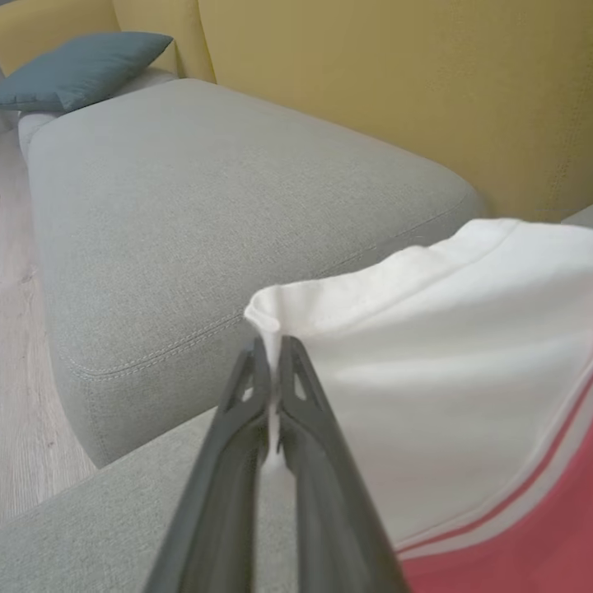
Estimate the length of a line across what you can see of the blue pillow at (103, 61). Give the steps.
Actual span ~ 55.7 cm
Edges: (8, 110), (160, 33)
Span in pixels = sqrt((160 - 8)**2 + (110 - 33)**2) = 170 px
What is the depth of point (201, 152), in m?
0.647
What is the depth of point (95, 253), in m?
0.491
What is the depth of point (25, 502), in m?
0.654
